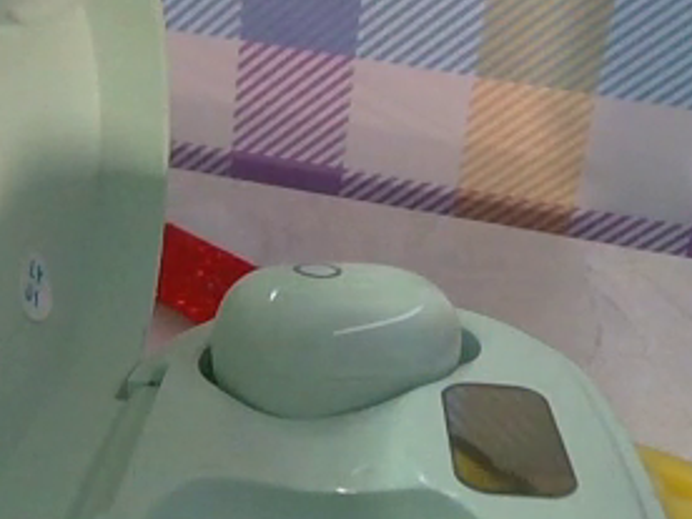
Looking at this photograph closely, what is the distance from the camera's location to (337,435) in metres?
0.074

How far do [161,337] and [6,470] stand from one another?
43.6 cm

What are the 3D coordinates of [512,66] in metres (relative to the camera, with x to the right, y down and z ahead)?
(0.120, -0.139, 0.696)

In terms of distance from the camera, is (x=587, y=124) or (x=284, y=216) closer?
(x=284, y=216)

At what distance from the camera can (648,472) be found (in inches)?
2.97

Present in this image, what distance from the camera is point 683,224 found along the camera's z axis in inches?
28.56

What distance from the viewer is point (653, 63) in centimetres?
67.7

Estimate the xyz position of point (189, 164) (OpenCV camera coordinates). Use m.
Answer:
(-0.123, -0.076, 0.777)

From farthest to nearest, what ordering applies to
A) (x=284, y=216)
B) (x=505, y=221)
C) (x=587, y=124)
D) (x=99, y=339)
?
(x=505, y=221) > (x=587, y=124) > (x=284, y=216) > (x=99, y=339)

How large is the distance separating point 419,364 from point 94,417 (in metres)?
0.026

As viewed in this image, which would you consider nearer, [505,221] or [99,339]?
[99,339]

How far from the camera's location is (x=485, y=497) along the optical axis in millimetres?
66

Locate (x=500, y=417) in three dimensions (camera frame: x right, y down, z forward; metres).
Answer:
(0.012, 0.012, 0.077)

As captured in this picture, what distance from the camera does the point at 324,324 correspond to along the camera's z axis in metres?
0.081

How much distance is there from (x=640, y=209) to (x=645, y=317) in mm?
170

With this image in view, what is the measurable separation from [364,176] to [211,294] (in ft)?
0.936

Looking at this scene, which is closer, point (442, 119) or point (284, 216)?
point (284, 216)

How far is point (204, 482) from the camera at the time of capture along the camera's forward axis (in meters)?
0.068

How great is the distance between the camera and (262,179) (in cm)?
77.1

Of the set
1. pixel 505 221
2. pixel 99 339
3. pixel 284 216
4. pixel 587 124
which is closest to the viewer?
pixel 99 339

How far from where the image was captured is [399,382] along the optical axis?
0.080 metres

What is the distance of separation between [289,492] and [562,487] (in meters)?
0.018

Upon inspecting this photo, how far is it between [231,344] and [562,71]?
0.645m
